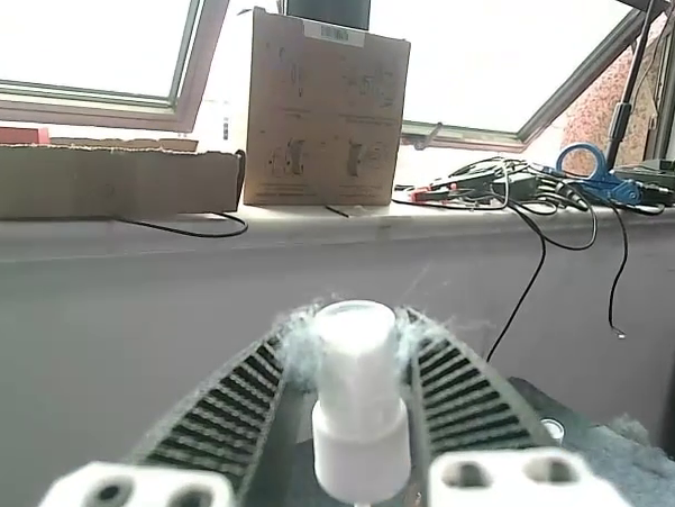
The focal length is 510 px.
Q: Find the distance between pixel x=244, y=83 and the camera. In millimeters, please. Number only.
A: 478
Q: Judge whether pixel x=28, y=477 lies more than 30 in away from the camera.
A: no
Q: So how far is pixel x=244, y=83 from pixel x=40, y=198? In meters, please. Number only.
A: 0.210
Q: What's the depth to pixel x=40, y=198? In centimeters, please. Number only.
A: 35.4
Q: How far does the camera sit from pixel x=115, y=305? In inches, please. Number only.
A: 17.1
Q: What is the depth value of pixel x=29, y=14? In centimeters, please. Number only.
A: 65.9
